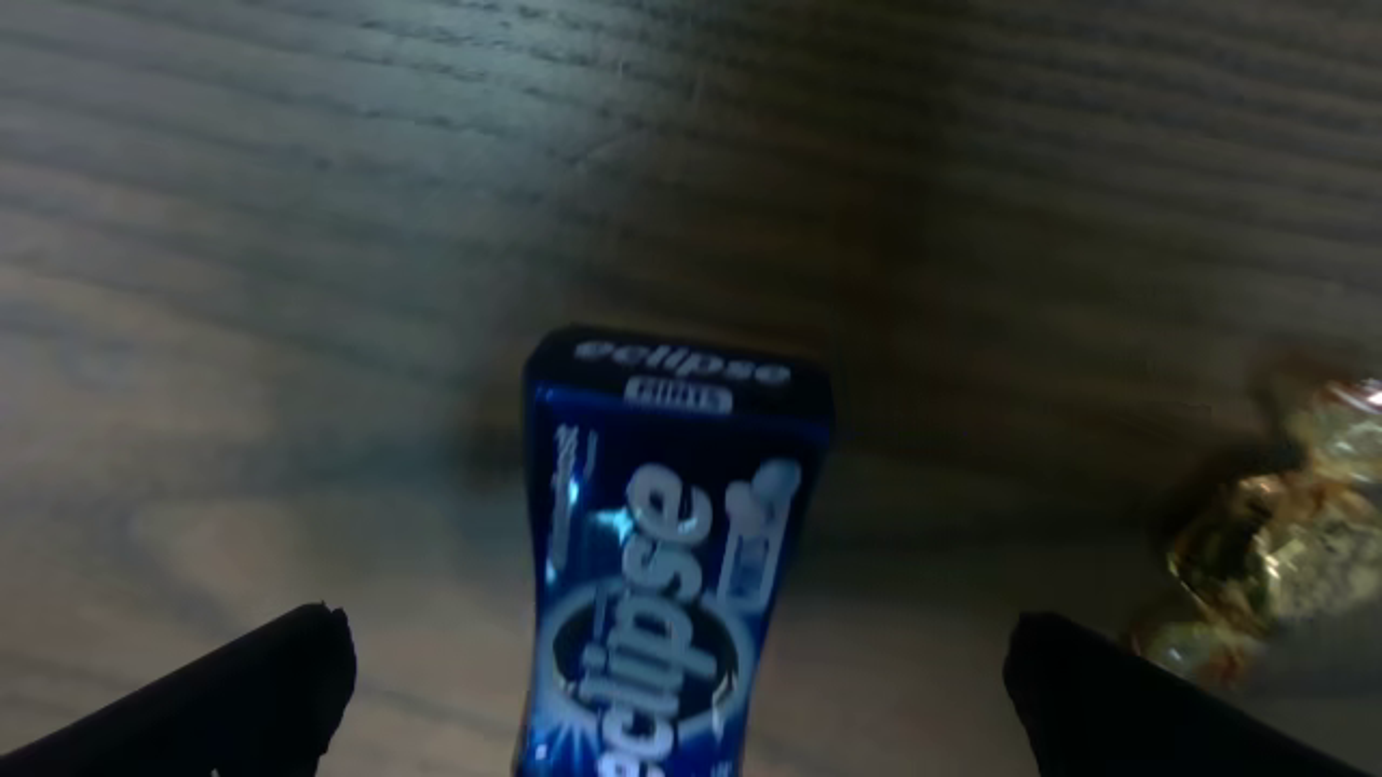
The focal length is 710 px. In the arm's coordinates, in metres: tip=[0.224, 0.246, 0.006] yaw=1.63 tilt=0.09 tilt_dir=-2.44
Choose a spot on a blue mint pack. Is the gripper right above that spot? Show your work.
Blue mint pack: at (666, 566)
Spot straight below the gripper: (689, 612)
Gap right in the image ≈ -0.003 m
Gap up in the image ≈ 0.011 m
Image right, in the arm's axes = (cos(yaw), sin(yaw)) = (cos(1.63), sin(1.63)) = (-0.059, 0.998)
Image up, in the arm's axes = (-sin(yaw), cos(yaw)) = (-0.998, -0.059)
Move = gap right × image right + gap up × image up = -0.003 × (-0.059, 0.998) + 0.011 × (-0.998, -0.059) = (-0.011, -0.004) m
New position = tip + move = (0.224, 0.246) + (-0.011, -0.004) = (0.213, 0.242) m
Distance to move = √((-0.011)² + (-0.004)²) = 0.012 m
Lined up (within 0.02 m)? 0.012 < 0.02, so yes
